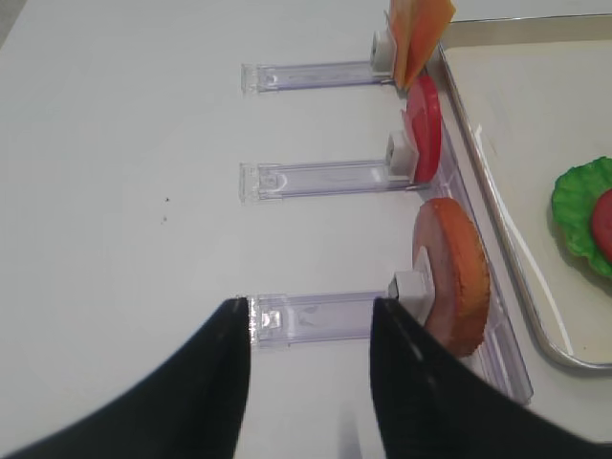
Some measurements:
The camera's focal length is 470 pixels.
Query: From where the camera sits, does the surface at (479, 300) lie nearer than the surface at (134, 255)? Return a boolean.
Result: true
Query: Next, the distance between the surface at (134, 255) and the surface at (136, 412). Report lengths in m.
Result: 0.312
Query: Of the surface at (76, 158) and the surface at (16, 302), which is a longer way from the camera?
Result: surface at (76, 158)
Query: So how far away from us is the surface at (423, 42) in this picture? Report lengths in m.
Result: 0.417
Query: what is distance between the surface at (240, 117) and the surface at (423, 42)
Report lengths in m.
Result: 0.180
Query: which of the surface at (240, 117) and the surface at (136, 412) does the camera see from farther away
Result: surface at (240, 117)
